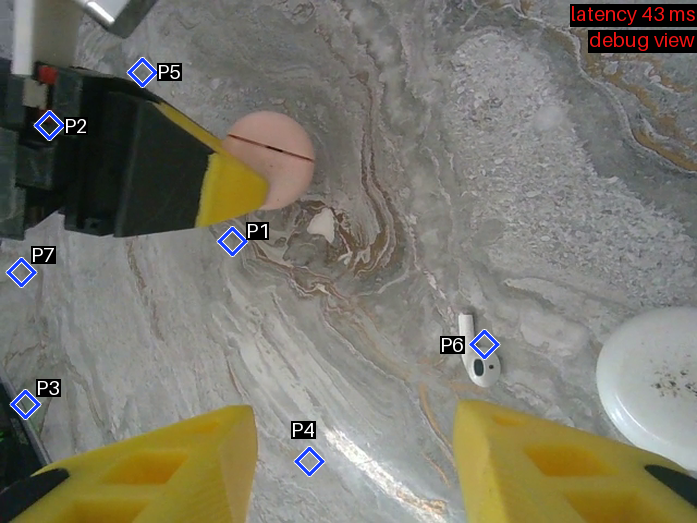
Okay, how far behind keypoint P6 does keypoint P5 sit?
23.8 cm
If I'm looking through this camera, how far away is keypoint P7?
50.9 cm
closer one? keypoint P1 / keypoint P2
keypoint P2
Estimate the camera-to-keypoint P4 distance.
22.2 cm
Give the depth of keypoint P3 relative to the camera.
43.3 cm
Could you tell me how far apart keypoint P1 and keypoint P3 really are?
33.2 cm
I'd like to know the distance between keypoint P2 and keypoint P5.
31.3 cm
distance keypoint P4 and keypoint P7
48.2 cm
